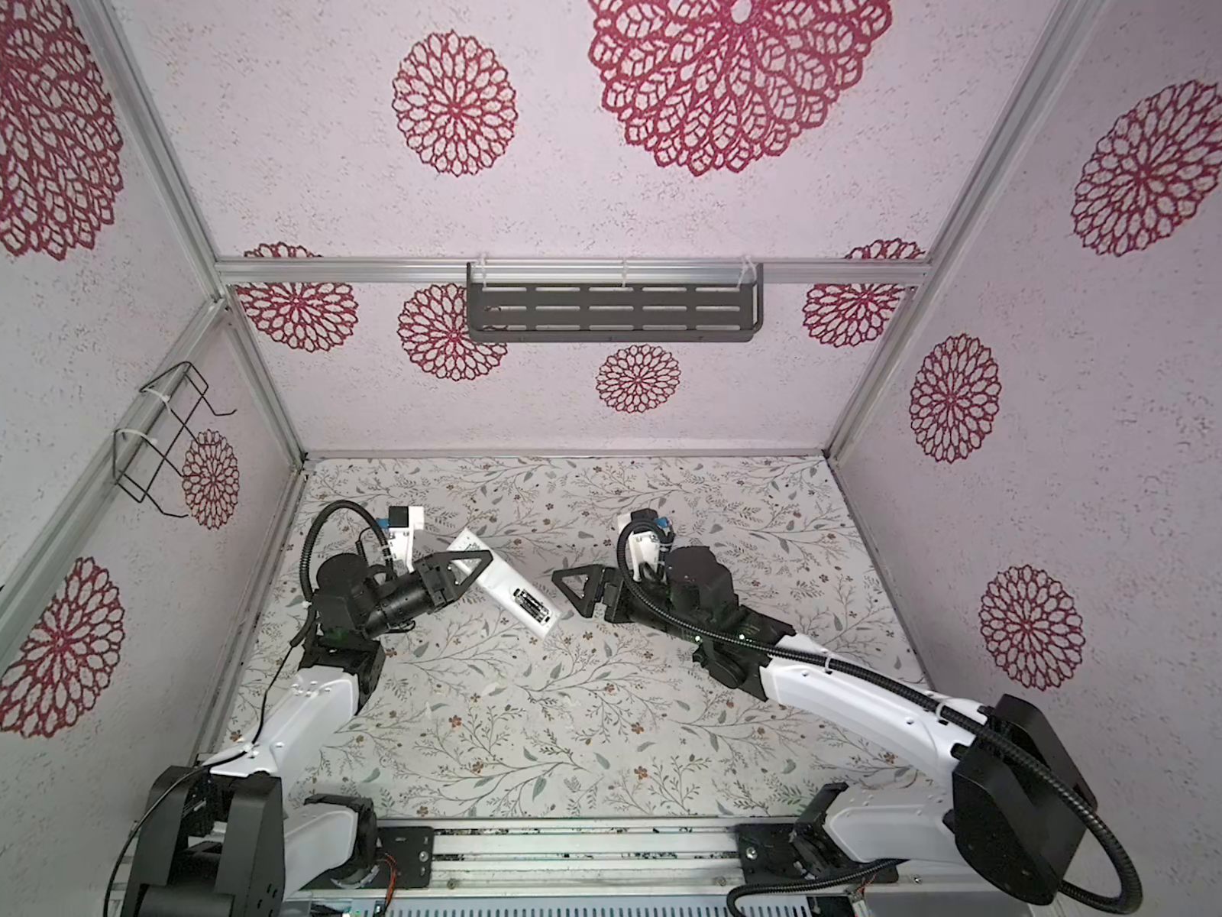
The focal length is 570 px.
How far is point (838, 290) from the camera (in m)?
1.001
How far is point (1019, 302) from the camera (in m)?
0.806
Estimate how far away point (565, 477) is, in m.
1.202
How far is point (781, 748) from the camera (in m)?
0.848
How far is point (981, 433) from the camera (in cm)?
88.0
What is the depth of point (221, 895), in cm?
40.9
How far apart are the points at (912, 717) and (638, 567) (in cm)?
31.2
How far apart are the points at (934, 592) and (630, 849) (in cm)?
67.6
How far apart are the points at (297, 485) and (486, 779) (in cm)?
74.5
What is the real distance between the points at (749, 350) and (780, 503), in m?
0.313
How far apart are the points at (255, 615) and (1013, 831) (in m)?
1.039
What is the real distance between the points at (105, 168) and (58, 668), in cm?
62.6
